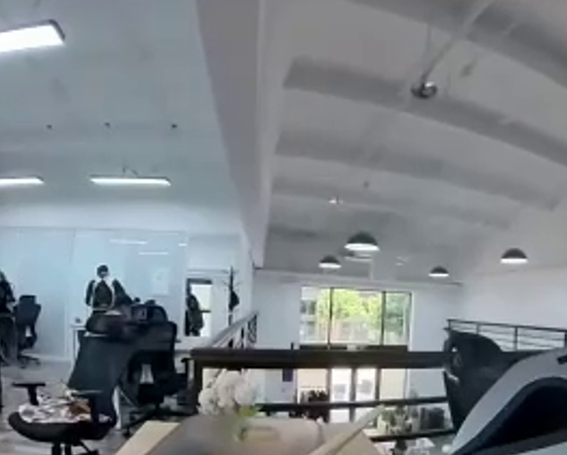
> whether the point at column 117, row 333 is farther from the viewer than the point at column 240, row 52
yes
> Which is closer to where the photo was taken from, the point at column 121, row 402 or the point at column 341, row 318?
The point at column 121, row 402, by the look of it.
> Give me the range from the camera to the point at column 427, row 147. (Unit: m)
Its depth is about 4.46m.
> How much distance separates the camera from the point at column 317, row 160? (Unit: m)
The depth is 5.05m.
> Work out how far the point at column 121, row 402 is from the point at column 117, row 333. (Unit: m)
Roughly 0.97m.
